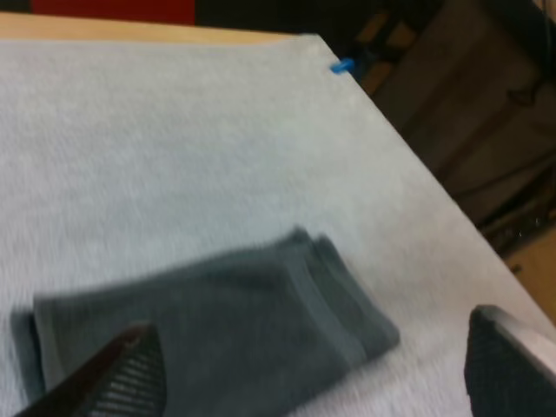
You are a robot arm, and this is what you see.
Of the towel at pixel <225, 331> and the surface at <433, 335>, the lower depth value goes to the towel at pixel <225, 331>.
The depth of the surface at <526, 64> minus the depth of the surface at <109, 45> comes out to 71.6 centimeters.
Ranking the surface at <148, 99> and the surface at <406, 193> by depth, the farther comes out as the surface at <406, 193>.
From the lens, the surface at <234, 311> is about 43.1 centimeters away.
